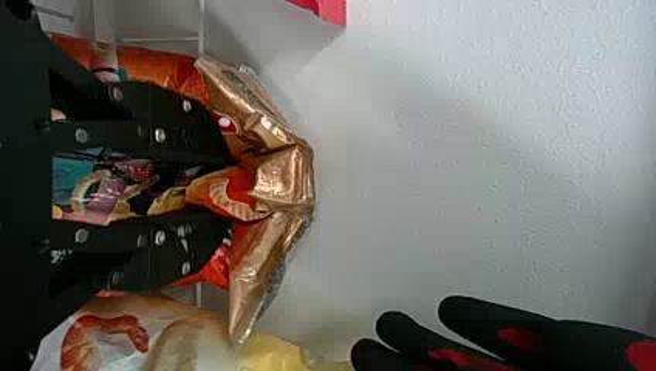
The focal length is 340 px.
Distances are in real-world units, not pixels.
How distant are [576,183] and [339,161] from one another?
4.11 inches

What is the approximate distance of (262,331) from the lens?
0.211m

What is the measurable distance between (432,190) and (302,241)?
0.254 feet

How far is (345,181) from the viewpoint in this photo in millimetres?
176

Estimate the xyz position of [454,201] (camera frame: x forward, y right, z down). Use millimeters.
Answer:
(156, 56, 8)

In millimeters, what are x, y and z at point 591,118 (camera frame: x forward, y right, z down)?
(131, 102, -26)

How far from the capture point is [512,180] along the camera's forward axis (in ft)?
0.477

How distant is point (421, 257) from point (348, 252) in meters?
0.038

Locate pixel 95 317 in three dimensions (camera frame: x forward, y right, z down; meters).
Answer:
(0.190, -0.136, 0.076)

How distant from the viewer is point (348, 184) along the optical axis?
0.175m

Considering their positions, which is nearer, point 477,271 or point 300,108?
point 477,271

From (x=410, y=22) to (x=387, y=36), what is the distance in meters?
0.012

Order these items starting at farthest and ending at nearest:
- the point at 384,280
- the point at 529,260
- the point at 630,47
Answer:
1. the point at 384,280
2. the point at 529,260
3. the point at 630,47

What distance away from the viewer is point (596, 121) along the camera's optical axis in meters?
0.131

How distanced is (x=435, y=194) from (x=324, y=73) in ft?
0.270

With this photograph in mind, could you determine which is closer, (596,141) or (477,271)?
(596,141)

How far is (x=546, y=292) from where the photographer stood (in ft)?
0.482

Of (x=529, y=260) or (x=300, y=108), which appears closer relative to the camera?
(x=529, y=260)

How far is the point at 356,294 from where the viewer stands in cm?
18.3

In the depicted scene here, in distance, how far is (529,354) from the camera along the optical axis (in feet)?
0.375

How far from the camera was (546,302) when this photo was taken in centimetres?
14.7

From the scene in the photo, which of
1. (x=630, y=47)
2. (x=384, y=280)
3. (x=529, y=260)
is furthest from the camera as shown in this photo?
(x=384, y=280)

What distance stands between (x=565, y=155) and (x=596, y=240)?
1.47 inches
